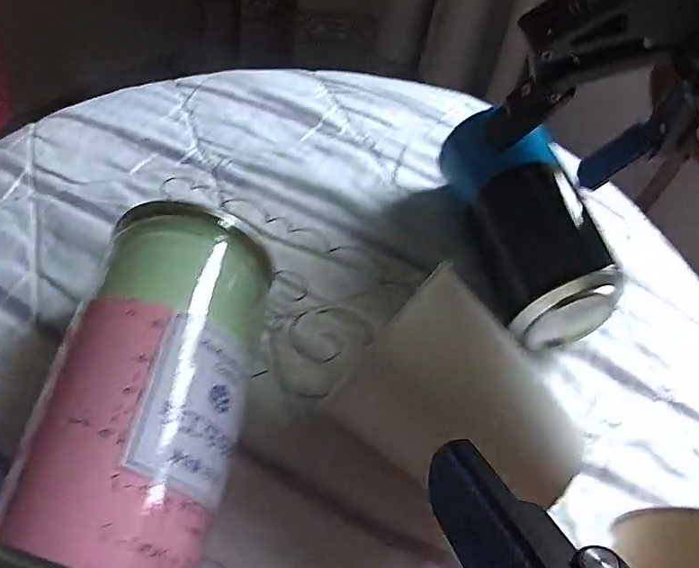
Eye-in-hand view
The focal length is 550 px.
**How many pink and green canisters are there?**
One

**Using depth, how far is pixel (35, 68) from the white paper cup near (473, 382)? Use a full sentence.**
Between pixel (35, 68) and the white paper cup near (473, 382), the distance is 47.4 in.

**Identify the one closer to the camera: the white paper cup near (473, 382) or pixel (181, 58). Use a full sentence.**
The nearer to the camera, of the white paper cup near (473, 382) and pixel (181, 58), is the white paper cup near (473, 382).

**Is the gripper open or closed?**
Open

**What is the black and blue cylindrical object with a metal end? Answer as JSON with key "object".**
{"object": "can"}

